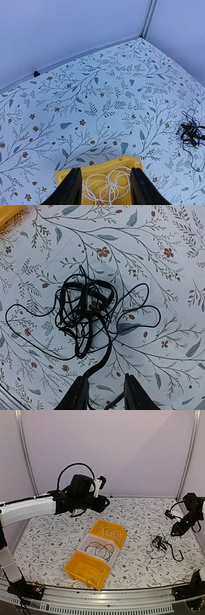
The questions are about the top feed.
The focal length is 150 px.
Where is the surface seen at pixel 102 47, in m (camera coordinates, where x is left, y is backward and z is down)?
(0.000, -0.600, -0.235)

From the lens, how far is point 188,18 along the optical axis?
47.0cm

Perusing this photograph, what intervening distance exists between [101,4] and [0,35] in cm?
34.9

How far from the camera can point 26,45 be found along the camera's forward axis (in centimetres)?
38.7

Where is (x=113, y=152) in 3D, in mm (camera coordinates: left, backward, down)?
(-27, -340, 122)

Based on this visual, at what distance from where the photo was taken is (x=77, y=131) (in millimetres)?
362

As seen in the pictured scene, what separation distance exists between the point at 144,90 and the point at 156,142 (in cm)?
18.2

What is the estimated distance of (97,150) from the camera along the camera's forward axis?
1.112 ft

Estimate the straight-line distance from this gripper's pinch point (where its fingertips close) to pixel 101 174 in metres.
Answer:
0.21

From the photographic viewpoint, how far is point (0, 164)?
28.3 centimetres

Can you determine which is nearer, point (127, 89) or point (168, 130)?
point (168, 130)

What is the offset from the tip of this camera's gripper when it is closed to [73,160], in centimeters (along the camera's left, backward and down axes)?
(7.1, -22.5, 8.6)

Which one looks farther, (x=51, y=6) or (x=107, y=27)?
(x=107, y=27)

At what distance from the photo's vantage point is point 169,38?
1.979 ft

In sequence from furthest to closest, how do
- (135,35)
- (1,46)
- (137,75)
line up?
1. (135,35)
2. (137,75)
3. (1,46)

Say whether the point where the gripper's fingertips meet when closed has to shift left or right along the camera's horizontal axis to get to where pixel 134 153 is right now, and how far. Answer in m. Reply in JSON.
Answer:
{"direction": "right", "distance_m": 0.076}

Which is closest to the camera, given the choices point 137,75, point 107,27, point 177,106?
point 177,106

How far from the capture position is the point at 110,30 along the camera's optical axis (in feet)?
1.86

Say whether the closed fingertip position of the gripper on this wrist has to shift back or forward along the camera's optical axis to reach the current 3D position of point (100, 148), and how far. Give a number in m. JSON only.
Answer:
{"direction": "forward", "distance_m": 0.249}

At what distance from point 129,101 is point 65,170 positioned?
277mm

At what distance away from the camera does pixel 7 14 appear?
0.909 ft

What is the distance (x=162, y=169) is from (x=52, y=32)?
51.3 centimetres

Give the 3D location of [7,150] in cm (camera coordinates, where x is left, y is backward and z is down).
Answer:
(24.6, -30.7, 12.4)

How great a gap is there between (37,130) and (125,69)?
14.00 inches

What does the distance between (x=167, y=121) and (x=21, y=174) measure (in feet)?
1.37

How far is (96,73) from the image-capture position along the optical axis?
0.49 m

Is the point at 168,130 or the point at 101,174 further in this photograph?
the point at 168,130
